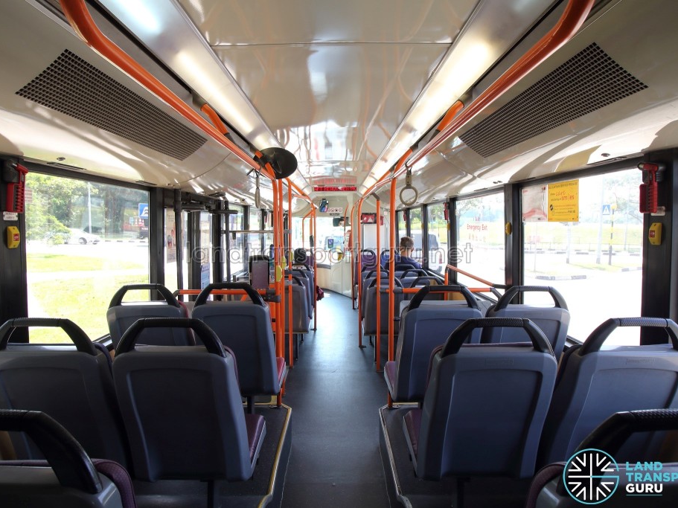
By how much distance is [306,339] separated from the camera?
597cm

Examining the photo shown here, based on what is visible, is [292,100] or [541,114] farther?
[292,100]

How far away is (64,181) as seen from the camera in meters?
3.15

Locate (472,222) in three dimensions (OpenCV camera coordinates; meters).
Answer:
(2.23, -0.54, 5.89)

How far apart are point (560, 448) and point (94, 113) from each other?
10.2ft

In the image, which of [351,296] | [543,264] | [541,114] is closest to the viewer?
[541,114]

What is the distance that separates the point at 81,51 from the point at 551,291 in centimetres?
310

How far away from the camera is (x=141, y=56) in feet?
6.19

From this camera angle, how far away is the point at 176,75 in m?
2.21

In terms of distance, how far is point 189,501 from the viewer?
2.17 m

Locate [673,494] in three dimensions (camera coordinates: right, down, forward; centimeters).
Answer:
(69, 50, 74)

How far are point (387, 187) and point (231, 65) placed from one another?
5.73 meters

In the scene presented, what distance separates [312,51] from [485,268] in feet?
15.3

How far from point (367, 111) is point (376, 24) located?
4.26 feet

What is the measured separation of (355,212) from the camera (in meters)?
9.35

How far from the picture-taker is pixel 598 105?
1898 millimetres

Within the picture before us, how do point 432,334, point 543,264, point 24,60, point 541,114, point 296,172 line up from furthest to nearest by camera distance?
point 296,172 > point 543,264 > point 432,334 > point 541,114 > point 24,60

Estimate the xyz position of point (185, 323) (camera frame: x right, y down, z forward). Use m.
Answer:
(-0.67, 0.30, 1.48)

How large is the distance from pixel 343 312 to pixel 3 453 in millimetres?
6228

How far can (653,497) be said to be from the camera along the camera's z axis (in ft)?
2.45

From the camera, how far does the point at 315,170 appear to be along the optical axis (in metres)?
6.15

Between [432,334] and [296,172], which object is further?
[296,172]

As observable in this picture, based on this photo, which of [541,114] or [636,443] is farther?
[541,114]
